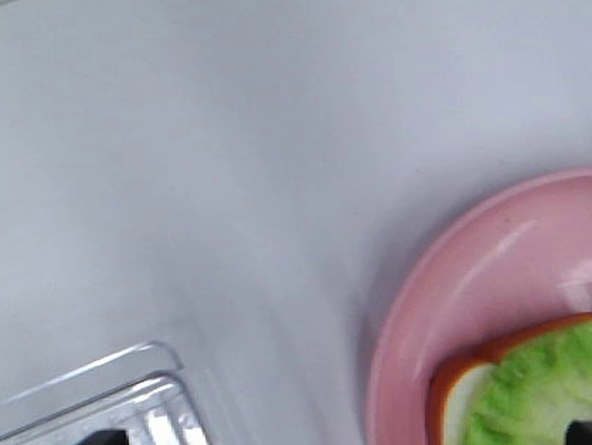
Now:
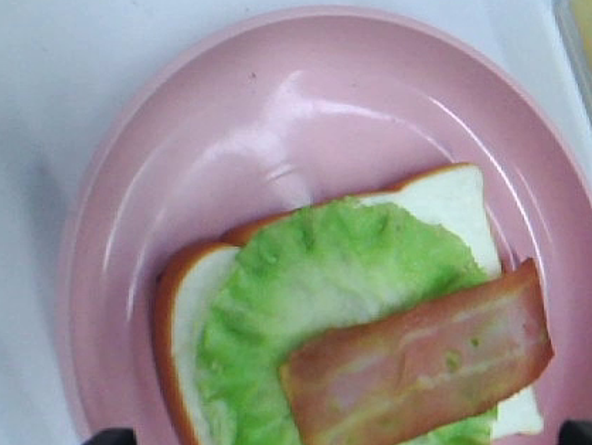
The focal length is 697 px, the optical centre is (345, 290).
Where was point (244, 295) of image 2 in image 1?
[498, 404]
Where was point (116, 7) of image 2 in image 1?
[404, 177]
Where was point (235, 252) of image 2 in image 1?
[491, 369]
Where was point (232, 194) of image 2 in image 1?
[488, 315]
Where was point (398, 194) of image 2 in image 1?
out of view
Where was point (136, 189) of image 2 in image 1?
[417, 317]
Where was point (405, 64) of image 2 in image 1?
out of view
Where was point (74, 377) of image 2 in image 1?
out of view
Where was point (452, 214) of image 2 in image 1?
out of view
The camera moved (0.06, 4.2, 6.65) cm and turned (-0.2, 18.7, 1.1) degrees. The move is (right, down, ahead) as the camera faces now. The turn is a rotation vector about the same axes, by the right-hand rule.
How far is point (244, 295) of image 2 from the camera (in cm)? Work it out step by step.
Match in image 1: (498, 404)
Lens distortion: small
Corrected for the turn = (498, 404) rotated by (0.2, -18.7, -1.1) degrees = (270, 399)
Disparity in y = 399 - 295 = 104 px
Pixels from centre = 399 - 290 = 109 px
Depth = (focal length * move down - pixels from centre * move ahead) / disparity = (697 * 4.2 - 109 * 6.65) / 104 = (2927.4 - 724.85) / 104 = 2202.55 / 104 = 21.2 cm
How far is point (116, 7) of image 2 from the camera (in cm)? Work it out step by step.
Match in image 1: (404, 177)
Lens distortion: small
Corrected for the turn = (404, 177) rotated by (0.2, -18.7, -1.1) degrees = (171, 173)
Disparity in y = 173 - 7 = 166 px
Pixels from centre = 173 - 290 = -117 px
Depth = (focal length * move down - pixels from centre * move ahead) / disparity = (697 * 4.2 - (-117) * 6.65) / 166 = (2927.4 - (-778.05)) / 166 = 3705.45 / 166 = 22.3 cm
